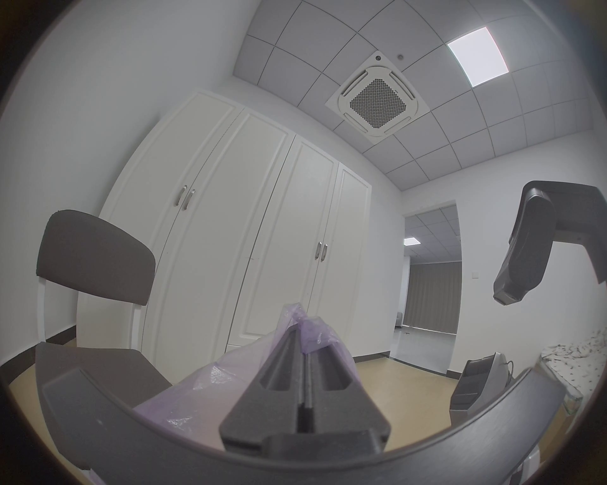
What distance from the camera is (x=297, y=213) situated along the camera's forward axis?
0.949 m

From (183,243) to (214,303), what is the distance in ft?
1.001

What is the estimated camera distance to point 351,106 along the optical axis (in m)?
1.549

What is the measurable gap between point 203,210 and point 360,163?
7.466 ft

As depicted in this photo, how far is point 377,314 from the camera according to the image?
200.9 cm

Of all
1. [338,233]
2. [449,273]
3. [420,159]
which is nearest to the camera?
[338,233]

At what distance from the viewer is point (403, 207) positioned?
8.849ft

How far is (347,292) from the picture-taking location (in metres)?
1.071

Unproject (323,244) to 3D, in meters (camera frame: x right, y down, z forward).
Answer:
(0.125, 0.005, 1.013)

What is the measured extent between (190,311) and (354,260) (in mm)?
1026

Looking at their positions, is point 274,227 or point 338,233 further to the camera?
point 338,233

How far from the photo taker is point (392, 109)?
140.2 centimetres

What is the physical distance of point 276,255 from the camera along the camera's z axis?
85.3 cm

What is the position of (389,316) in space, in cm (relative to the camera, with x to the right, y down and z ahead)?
(129.0, 108.9, 215.2)

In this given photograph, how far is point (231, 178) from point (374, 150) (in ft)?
7.288

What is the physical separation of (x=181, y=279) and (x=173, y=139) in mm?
730

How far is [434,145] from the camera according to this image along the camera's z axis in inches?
64.02

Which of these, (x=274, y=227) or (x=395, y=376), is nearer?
(x=274, y=227)

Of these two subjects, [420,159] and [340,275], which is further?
[420,159]

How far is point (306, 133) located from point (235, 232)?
1682 mm

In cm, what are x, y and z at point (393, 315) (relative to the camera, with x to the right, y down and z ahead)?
(138.0, 111.5, 220.0)

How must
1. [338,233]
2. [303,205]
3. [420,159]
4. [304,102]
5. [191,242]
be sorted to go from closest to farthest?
[191,242], [303,205], [338,233], [304,102], [420,159]

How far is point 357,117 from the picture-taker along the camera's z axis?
65.75 inches
